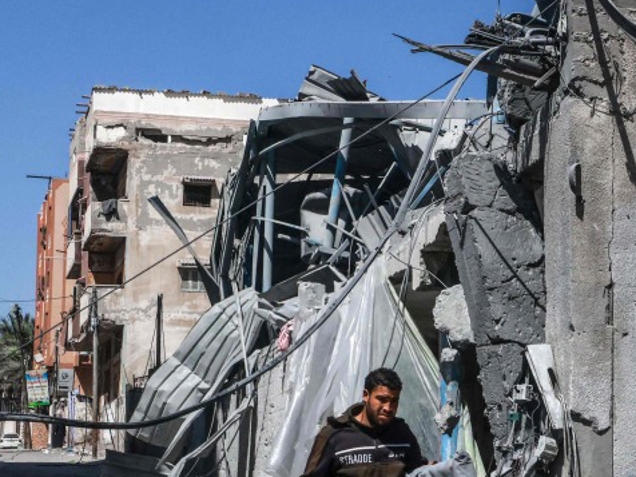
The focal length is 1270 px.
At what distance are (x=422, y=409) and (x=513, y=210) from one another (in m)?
3.37

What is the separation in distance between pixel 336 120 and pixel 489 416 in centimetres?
904

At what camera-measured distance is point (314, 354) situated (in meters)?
11.4

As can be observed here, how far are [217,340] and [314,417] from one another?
10.5 feet

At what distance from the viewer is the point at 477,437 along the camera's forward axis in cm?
787

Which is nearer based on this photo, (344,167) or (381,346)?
(381,346)

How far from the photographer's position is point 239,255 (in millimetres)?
17597

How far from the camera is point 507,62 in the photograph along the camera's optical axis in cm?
628

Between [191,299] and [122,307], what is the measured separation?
2091 millimetres

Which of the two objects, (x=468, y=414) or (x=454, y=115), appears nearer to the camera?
(x=468, y=414)

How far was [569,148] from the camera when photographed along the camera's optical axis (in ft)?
18.6

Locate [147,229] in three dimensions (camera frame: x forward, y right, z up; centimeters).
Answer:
(3867, -516, 27)

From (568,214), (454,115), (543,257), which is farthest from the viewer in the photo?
(454,115)

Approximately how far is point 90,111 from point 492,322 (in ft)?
134

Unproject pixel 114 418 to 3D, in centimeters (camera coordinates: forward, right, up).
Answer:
(3889, -624, -554)

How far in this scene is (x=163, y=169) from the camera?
39.0 m

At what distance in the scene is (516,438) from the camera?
6322 millimetres

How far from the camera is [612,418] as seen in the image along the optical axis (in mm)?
5460

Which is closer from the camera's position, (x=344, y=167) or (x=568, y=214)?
(x=568, y=214)

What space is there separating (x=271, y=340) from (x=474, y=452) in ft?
19.8

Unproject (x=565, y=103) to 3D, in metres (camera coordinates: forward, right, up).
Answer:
(5.70, 1.12, 0.61)

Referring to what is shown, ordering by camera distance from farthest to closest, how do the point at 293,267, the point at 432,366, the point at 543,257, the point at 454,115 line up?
the point at 293,267, the point at 454,115, the point at 432,366, the point at 543,257

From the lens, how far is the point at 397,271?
9989 mm
